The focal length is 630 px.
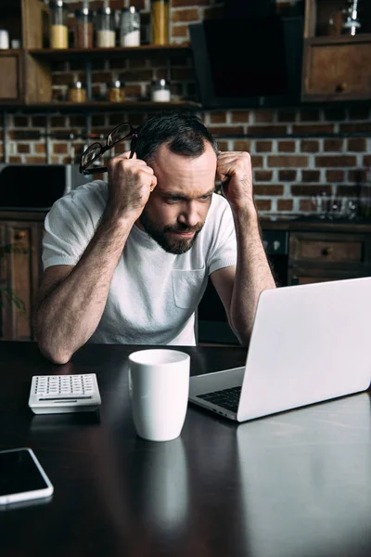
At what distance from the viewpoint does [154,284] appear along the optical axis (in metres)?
1.57

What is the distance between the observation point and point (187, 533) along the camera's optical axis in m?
0.60

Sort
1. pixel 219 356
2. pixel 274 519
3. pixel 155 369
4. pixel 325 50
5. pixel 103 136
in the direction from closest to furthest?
1. pixel 274 519
2. pixel 155 369
3. pixel 219 356
4. pixel 325 50
5. pixel 103 136

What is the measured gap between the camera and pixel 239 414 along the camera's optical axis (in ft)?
2.85

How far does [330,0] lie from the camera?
3146 millimetres

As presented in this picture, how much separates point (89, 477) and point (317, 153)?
2.85m

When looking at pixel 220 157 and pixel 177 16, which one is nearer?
pixel 220 157

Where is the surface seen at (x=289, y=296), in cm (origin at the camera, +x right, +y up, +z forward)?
(14, -2, 85)

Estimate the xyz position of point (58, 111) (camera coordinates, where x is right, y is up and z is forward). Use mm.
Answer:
(-749, 985, 3705)

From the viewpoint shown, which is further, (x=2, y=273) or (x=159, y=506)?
(x=2, y=273)

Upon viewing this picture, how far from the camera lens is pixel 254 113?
3377mm

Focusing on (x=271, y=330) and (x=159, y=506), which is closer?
(x=159, y=506)

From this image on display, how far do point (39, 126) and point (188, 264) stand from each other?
2475 mm

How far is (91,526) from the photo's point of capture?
24.0 inches

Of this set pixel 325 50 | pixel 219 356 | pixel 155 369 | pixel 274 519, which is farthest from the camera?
pixel 325 50

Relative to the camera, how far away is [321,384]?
3.14 feet

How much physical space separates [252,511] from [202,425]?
9.4 inches

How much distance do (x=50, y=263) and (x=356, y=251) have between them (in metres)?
1.76

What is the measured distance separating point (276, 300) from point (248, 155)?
2.58 feet

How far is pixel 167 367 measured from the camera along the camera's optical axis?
0.79 meters

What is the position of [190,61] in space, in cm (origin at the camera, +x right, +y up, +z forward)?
(3, 119, 344)

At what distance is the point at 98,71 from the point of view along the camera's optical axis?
3629 millimetres

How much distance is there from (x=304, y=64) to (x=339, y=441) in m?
2.51
